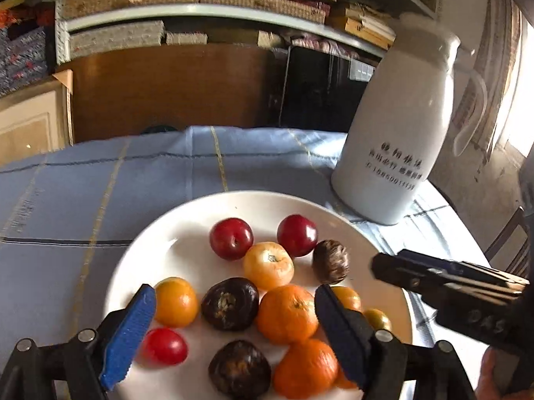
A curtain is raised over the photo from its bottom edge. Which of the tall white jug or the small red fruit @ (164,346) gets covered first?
The small red fruit.
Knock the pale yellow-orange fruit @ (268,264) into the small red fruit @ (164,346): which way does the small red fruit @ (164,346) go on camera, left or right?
Left.
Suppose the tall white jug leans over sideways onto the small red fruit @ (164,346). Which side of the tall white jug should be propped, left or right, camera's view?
Left.
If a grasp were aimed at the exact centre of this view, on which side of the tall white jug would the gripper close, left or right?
Left.
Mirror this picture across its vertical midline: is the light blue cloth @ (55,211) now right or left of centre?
Right.
